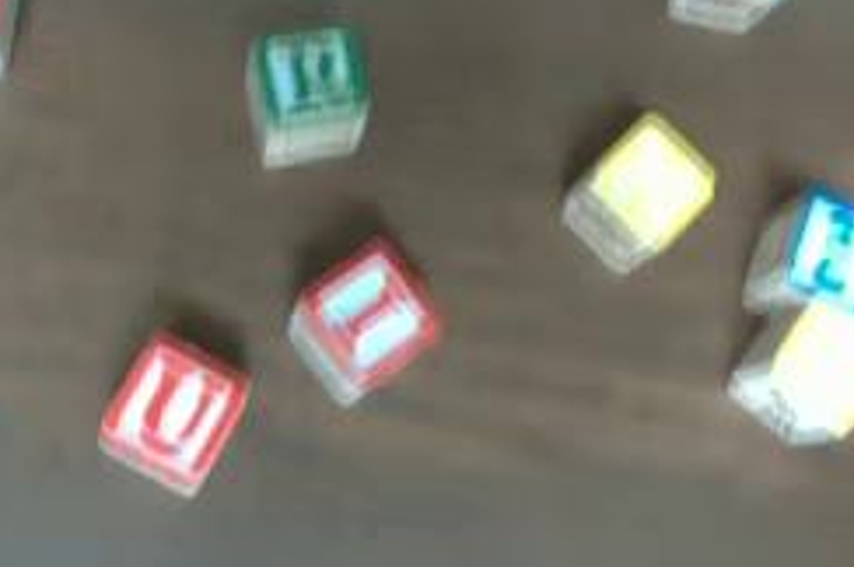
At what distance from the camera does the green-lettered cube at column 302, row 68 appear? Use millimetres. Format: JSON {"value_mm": 332}
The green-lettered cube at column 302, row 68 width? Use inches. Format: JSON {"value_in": 1.3}
